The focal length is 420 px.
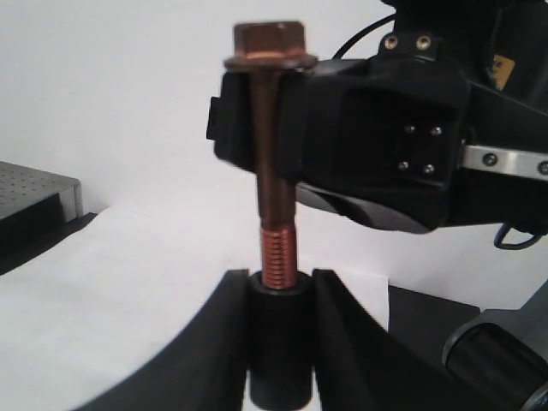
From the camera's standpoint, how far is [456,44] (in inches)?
6.37

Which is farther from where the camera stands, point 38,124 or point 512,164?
point 38,124

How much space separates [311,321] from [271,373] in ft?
0.053

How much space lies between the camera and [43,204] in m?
0.786

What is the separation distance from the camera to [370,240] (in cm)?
74.3

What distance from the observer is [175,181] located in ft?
2.645

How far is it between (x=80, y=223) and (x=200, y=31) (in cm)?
44.3

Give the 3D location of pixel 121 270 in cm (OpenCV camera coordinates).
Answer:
(-25.3, 13.7, 70.0)

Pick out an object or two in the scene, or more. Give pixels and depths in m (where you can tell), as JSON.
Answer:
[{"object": "copper bolt", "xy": [269, 180]}, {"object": "black sleeve", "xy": [278, 351], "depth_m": 0.104}]

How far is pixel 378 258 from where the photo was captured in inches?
29.58

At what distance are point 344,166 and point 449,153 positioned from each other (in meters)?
0.032

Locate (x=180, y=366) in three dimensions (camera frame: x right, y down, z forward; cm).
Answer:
(-1.6, 3.0, 7.1)

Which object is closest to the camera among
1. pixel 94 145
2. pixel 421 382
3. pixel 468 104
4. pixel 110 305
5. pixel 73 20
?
pixel 421 382

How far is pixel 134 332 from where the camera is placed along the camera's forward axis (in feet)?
1.894

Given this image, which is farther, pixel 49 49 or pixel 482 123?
pixel 49 49

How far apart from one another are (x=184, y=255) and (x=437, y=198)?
2.221ft

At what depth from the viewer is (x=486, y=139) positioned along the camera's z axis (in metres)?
0.135

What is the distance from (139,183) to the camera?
0.832 m
